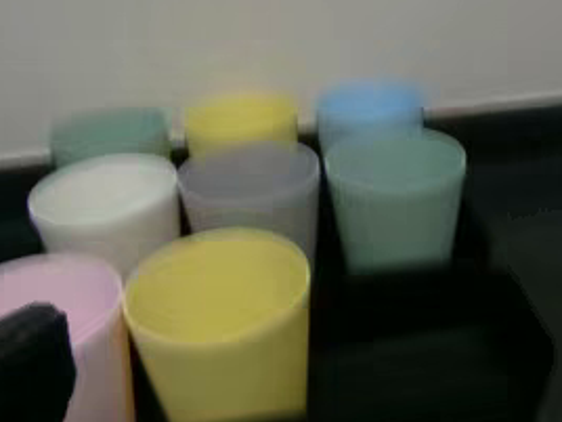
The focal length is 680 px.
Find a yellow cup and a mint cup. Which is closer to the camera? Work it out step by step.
Yellow cup: at (217, 288), depth ≈ 30.8 cm
Mint cup: at (395, 171), depth ≈ 39.7 cm
Compare the depths: 30.8 < 39.7
Closer to the camera: yellow cup
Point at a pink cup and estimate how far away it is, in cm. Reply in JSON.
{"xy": [72, 282], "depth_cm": 29.3}
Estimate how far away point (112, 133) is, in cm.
45.9
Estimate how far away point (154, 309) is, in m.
0.291
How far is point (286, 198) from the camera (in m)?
0.357
